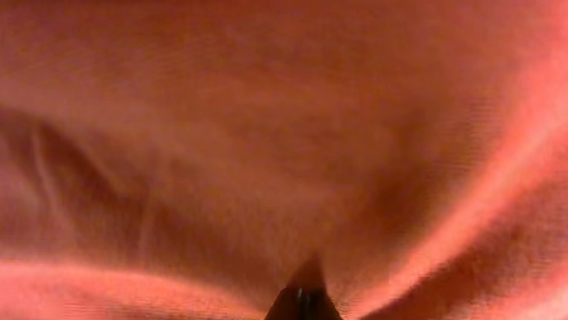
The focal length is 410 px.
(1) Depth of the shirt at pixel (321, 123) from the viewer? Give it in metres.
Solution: About 0.091 m
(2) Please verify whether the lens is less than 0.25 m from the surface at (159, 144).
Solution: Yes
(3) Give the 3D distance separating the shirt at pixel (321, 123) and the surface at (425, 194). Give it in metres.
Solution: About 0.028 m
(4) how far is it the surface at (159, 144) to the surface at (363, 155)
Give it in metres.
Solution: About 0.048 m
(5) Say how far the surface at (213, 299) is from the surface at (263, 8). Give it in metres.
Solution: About 0.070 m
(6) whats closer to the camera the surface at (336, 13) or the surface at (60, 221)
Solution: The surface at (336, 13)
